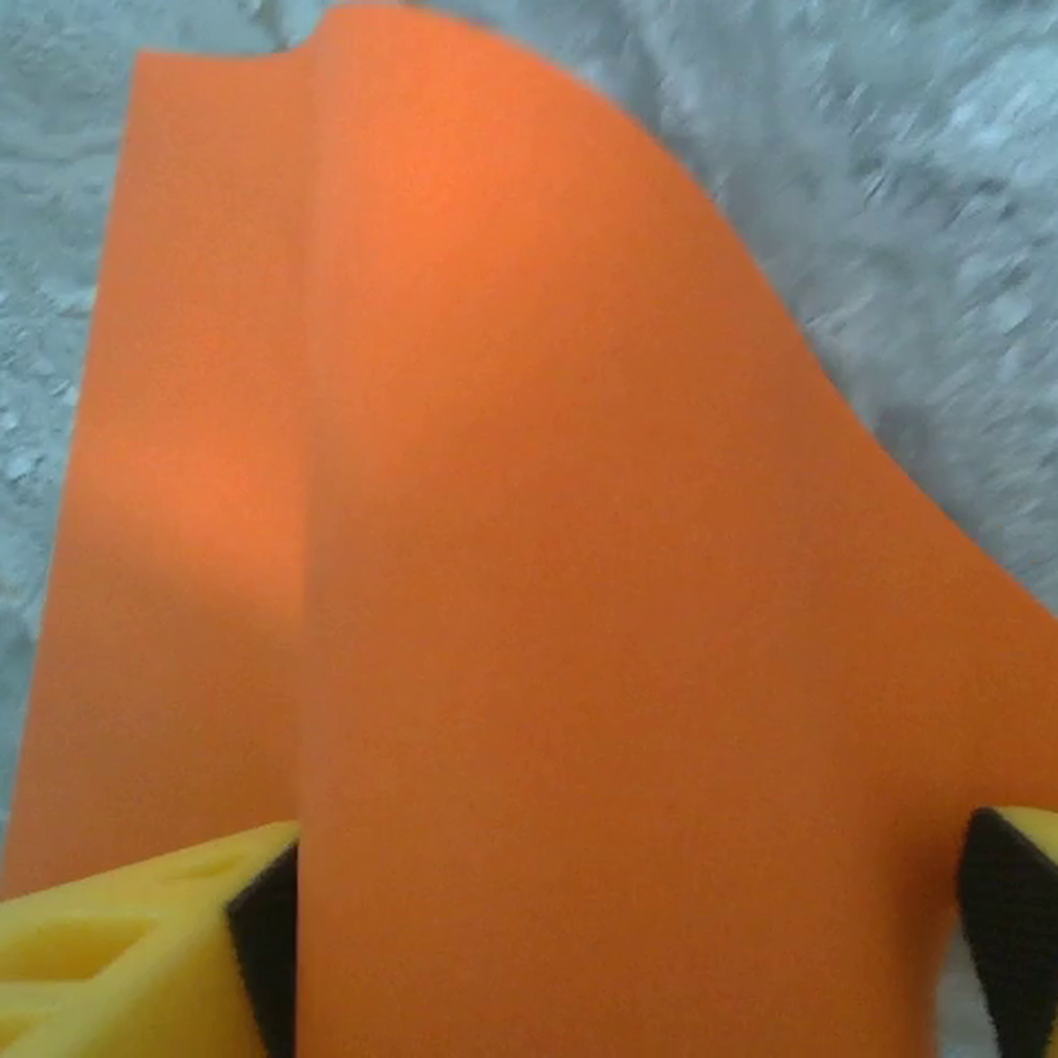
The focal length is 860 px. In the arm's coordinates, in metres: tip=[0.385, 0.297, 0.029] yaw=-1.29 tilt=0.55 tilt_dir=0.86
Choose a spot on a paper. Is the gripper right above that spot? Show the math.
Paper: pixel (602, 620)
Going straight down, the gripper lands at: (656, 855)
Gap right in the picture ≈ -0.005 m
Gap up in the picture ≈ 0.026 m
Picture right, in the arm's axes = (cos(yaw), sin(yaw)) = (cos(-1.29), sin(-1.29)) = (0.277, -0.961)
Picture up, in the arm's axes = (-sin(yaw), cos(yaw)) = (0.961, 0.277)
Move = gap right × picture right + gap up × picture up = -0.005 × (0.277, -0.961) + 0.026 × (0.961, 0.277) = (0.024, 0.012) m
New position = tip + move = (0.385, 0.297) + (0.024, 0.012) = (0.409, 0.309) m
Distance to move = √(0.024² + 0.012²) = 0.027 m
Lined up (within 0.02 m)? 0.027 ≥ 0.02, so no
